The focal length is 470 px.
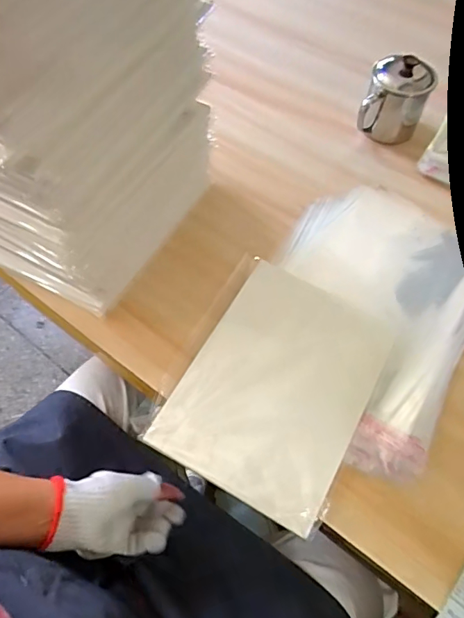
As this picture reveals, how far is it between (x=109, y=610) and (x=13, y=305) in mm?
1296

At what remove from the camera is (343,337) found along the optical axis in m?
0.548

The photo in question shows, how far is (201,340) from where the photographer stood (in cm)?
54.2

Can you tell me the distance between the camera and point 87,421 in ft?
1.919

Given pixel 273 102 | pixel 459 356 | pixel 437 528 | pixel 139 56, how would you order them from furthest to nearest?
pixel 273 102, pixel 459 356, pixel 437 528, pixel 139 56

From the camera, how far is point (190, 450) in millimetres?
475

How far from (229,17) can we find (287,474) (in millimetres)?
753

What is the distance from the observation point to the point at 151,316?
1.850 ft

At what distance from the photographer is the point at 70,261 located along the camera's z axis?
1.485 feet

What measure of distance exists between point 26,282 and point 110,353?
13.6 centimetres

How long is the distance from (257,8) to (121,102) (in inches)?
23.65

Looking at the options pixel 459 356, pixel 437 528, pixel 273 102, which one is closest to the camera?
pixel 437 528

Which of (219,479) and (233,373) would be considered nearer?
(219,479)

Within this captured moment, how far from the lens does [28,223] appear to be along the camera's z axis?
425 mm

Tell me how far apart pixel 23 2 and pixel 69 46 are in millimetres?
55

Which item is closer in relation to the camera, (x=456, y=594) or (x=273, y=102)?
(x=456, y=594)

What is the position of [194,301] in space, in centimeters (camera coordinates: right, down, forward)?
(-4.6, -0.9, 57.0)

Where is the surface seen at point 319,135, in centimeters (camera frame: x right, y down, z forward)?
(13.4, -26.6, 71.3)

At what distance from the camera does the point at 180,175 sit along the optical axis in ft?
1.886

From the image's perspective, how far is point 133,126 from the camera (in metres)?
0.445

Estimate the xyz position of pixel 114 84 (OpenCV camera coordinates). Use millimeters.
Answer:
(-96, -184, 382)

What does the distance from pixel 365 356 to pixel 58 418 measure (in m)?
0.379
